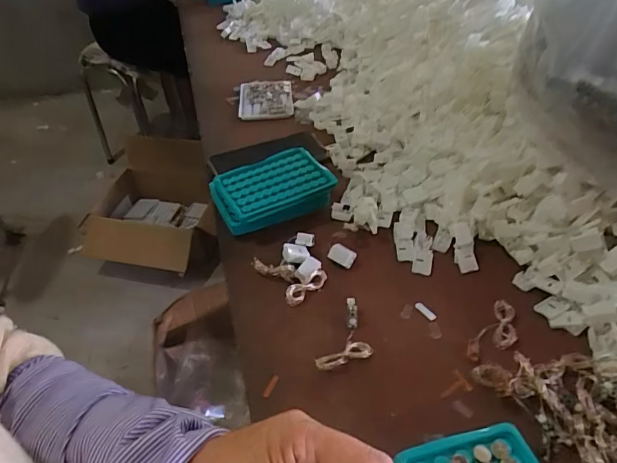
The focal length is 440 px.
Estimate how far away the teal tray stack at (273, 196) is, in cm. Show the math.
Edges: (218, 212), (331, 171)
True size ≈ 15.6 cm
Size in the image = √((331 − 218)² + (212 − 171)²) = 120 px
Depth = focal length × true size / size in the image = 440 × 15.6 / 120 = 57.2 cm
